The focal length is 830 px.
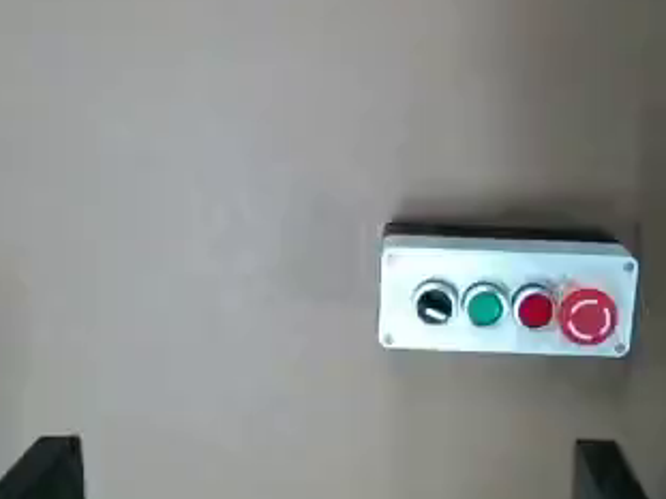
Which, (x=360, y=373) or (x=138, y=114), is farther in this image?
(x=360, y=373)

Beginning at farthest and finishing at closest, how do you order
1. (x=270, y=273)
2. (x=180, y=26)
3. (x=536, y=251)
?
1. (x=270, y=273)
2. (x=180, y=26)
3. (x=536, y=251)

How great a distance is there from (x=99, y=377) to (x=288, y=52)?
0.29 m

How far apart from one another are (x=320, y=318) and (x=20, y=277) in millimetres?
229

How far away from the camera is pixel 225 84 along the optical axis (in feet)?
1.95

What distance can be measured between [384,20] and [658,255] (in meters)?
0.27

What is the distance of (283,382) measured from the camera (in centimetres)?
65.4

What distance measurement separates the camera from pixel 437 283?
0.55 meters

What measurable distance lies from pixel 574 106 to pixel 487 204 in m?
0.10

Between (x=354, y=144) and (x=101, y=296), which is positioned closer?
(x=354, y=144)

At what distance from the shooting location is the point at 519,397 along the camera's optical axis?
643 mm

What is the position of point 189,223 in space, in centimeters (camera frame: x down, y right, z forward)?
(-2.0, -10.6, 62.4)

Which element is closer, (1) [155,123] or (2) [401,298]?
(2) [401,298]

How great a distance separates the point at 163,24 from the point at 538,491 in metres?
0.46

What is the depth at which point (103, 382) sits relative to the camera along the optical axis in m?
0.66

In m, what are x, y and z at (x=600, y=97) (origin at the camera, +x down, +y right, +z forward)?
(-0.108, 0.191, 0.576)

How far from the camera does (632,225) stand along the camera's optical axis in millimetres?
600

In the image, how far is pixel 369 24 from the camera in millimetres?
574

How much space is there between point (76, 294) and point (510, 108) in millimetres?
354

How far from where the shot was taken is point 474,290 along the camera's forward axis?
1.798 ft

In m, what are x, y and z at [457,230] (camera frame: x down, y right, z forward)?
(-0.015, 0.092, 0.610)

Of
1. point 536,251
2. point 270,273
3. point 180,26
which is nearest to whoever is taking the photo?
point 536,251

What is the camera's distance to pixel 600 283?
0.55 meters
